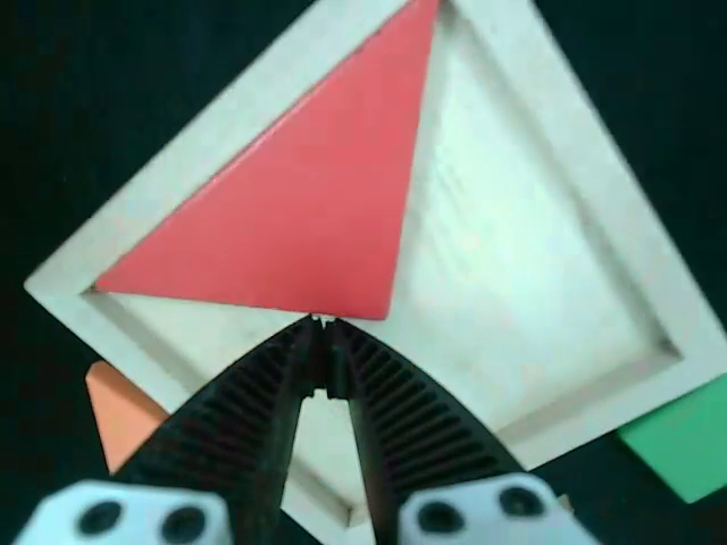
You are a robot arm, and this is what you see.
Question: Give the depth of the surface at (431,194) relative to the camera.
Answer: Around 11.6 centimetres.

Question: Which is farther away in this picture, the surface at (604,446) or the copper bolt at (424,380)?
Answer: I can't answer that: there isn't a copper bolt in the photo.

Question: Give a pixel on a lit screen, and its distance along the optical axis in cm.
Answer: This image doesn't seem to have a lit screen in it.

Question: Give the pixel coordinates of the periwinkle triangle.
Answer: No periwinkle triangle in view, so I can't say.

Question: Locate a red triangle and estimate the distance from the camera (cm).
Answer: (306,193), 11.2 centimetres

